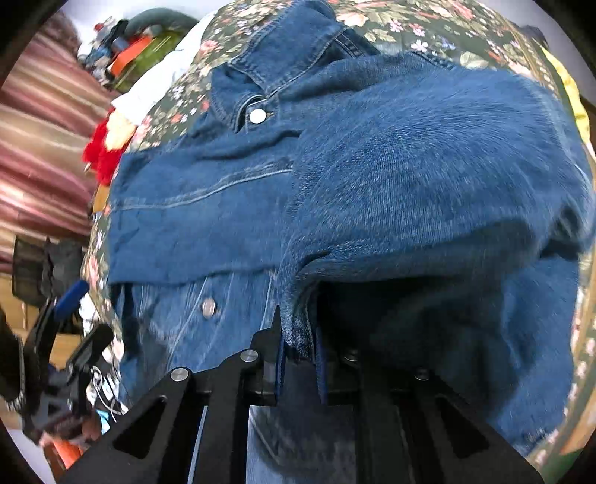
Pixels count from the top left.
Who's closer to the camera, the surface at <282, 441> or the surface at <203, 230>?
=> the surface at <282, 441>
Estimate how far from the lens the surface at <291, 320> is.
=> approx. 8.9 cm
Tell me the distance from the viewpoint to the surface at <411, 232>.
=> approx. 6.0 cm
From the camera's point of view, is the surface at <200, 159> more than 10 cm away? (yes/no)
=> yes
